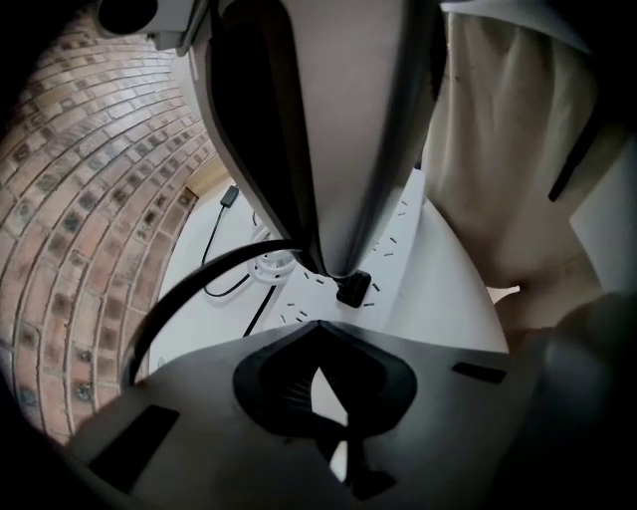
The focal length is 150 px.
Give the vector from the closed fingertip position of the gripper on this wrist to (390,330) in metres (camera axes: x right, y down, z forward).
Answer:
(0.052, 0.015, 0.001)

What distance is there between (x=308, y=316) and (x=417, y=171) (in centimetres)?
18.6

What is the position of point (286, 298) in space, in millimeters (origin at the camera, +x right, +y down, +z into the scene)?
(-29, 43, 126)

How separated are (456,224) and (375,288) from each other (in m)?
0.125

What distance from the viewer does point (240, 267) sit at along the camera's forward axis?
0.209 m

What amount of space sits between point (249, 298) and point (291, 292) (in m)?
0.084

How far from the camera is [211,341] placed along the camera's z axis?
16.2 centimetres

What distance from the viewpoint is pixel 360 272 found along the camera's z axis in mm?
110

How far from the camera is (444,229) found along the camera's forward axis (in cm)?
13.5

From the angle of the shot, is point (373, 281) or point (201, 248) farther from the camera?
point (201, 248)

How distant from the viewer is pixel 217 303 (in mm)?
190

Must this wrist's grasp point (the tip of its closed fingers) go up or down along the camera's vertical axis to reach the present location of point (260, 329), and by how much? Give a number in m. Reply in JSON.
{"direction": "down", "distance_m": 0.036}

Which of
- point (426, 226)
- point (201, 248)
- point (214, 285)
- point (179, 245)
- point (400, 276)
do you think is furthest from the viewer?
point (179, 245)

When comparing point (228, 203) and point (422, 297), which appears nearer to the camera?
point (422, 297)

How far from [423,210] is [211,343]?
1.057 feet

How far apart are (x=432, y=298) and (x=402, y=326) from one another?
0.037m

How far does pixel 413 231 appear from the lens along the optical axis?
11.4cm

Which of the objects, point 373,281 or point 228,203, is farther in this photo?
point 228,203

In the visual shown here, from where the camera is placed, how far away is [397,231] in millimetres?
119

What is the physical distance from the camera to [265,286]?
0.177 m

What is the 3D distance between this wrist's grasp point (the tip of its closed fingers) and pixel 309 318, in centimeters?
1.6

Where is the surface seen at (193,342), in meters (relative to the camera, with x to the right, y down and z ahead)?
(-0.194, 0.143, 0.170)

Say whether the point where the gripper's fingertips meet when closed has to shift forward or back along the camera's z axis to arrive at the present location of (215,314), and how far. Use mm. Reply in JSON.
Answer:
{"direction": "forward", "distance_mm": 72}

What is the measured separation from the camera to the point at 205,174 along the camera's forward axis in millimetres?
433

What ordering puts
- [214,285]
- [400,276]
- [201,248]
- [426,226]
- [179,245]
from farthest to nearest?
[179,245] > [201,248] > [214,285] > [426,226] > [400,276]

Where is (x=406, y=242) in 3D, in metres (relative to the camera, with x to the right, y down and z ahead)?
(0.071, -0.006, 0.112)

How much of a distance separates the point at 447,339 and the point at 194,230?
536 millimetres
